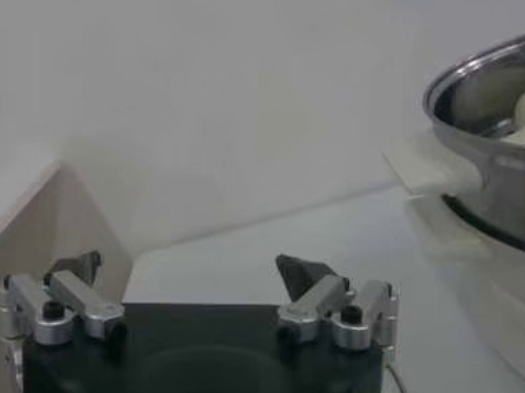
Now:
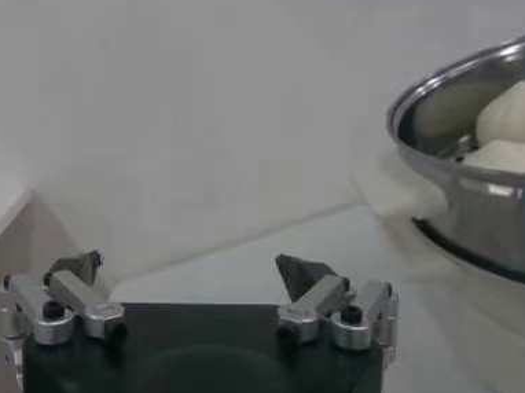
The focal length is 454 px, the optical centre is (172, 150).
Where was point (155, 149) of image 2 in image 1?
[185, 123]
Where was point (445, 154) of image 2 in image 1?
[483, 135]
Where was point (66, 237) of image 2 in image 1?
[93, 205]
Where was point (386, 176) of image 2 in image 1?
[420, 153]
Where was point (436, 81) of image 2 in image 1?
[477, 63]
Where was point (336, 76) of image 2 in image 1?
[370, 57]
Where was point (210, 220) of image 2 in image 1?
[235, 196]
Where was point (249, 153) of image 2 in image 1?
[278, 131]
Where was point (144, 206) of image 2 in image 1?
[171, 179]
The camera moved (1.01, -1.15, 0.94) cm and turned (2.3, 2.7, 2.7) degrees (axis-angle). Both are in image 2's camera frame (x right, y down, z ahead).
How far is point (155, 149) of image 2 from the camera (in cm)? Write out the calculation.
Match in image 1: (185, 123)
Lens distortion: small
Corrected for the turn = (185, 123) rotated by (-2.3, -2.7, -2.7) degrees = (163, 141)
Disparity in x = 163 - 155 = 8 px, too small to triangulate
Estimated depth ≈ 68.5 cm
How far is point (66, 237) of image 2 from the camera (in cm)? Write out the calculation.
Match in image 1: (93, 205)
Lens distortion: small
Corrected for the turn = (93, 205) rotated by (-2.3, -2.7, -2.7) degrees = (73, 228)
Disparity in y = 228 - 237 = -9 px, too small to triangulate
Estimated depth ≈ 73.6 cm
